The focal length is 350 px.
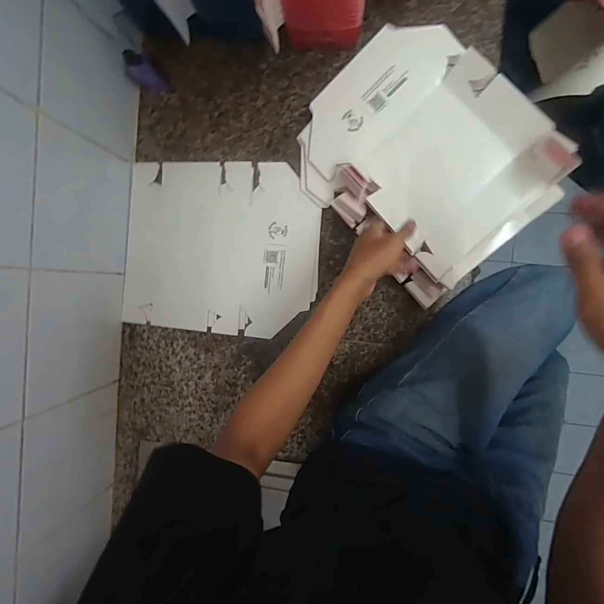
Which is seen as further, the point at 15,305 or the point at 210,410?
the point at 210,410

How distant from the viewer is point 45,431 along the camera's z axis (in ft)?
1.659

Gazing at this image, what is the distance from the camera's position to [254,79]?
1.992ft

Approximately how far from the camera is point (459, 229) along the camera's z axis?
0.550 m

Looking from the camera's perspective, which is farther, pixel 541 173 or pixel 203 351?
pixel 203 351

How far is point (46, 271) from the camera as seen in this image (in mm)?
475

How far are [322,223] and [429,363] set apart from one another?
284mm

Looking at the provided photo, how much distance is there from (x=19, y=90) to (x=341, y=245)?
47.1 cm

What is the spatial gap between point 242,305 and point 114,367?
263 millimetres

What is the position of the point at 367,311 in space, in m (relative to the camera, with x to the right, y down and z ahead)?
(0.112, 0.017, 0.602)

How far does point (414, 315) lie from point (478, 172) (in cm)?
24.5

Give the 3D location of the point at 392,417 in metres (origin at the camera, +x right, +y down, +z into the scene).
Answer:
(0.122, 0.155, 0.472)

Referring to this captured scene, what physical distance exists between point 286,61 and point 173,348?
1.796ft

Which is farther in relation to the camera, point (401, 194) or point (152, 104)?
point (152, 104)

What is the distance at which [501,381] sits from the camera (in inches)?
19.37

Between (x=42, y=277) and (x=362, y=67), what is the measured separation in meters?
0.563

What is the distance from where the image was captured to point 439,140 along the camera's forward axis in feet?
1.807

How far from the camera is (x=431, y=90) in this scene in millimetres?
545

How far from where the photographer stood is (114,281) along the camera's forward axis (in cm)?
62.2

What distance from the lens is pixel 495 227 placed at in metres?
0.549

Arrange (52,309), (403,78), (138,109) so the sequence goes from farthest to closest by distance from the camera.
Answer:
(138,109), (403,78), (52,309)

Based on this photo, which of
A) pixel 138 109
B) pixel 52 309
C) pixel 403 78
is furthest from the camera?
pixel 138 109

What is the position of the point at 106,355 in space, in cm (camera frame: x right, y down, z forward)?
(-33.8, 9.2, 60.5)
